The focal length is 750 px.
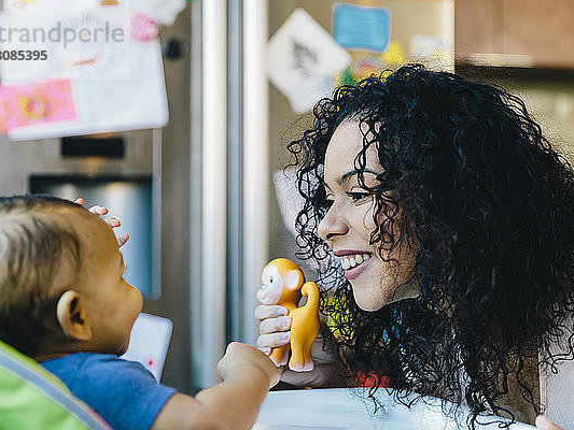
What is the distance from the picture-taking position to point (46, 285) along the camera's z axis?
0.65 meters

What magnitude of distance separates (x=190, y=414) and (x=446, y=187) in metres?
0.45

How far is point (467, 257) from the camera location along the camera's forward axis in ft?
3.01

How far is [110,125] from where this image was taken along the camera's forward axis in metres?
1.65

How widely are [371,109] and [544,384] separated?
1.46 ft

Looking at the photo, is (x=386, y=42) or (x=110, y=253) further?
(x=386, y=42)

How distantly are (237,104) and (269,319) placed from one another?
2.23 ft

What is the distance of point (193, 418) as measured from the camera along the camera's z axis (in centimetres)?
63

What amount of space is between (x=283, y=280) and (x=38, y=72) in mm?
806

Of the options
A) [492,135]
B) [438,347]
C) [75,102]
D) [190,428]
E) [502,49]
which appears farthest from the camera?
[502,49]

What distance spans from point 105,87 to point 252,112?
1.08 ft

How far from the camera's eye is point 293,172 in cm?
157

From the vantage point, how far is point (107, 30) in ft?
5.42

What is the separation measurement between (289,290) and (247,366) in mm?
451

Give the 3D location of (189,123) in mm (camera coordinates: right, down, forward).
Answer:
(-219, -206, 1680)

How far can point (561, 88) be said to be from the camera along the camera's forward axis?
258 cm

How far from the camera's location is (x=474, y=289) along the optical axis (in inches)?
36.1

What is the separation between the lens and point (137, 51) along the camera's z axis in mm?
1660

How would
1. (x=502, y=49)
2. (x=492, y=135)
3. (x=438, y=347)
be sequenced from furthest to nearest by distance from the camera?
(x=502, y=49) → (x=438, y=347) → (x=492, y=135)

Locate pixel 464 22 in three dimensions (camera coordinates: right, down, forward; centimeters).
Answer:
(49, -53, 205)

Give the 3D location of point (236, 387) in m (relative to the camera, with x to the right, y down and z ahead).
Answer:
(-0.05, 0.16, 0.70)

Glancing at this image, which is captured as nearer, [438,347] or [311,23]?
[438,347]

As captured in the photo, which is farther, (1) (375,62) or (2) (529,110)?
(1) (375,62)
